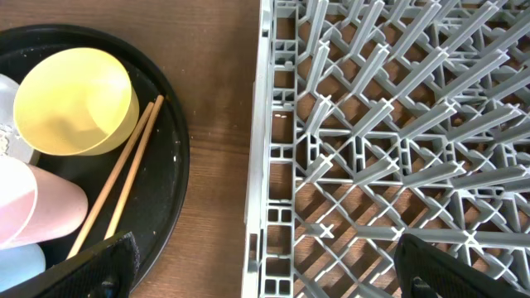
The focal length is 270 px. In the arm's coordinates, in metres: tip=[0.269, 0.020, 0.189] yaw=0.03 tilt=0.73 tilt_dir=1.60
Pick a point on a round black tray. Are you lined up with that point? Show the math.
Round black tray: at (30, 42)
Spot straight below the gripper: (262, 238)
Error right in the picture ≈ -0.301 m
Error up in the picture ≈ 0.232 m
Picture right, in the arm's axes = (cos(yaw), sin(yaw)) = (cos(0.03), sin(0.03)) = (1.000, 0.030)
Picture up, in the arm's axes = (-sin(yaw), cos(yaw)) = (-0.030, 1.000)
Move = error right · picture right + error up · picture up = -0.301 · (1.000, 0.030) + 0.232 · (-0.030, 1.000) = (-0.308, 0.223) m
New position = tip + move = (0.269, 0.020) + (-0.308, 0.223) = (-0.039, 0.243) m
Length of the move = √((-0.308)² + 0.223²) = 0.380 m
Lined up (within 0.02 m)? 0.380 ≥ 0.02, so no
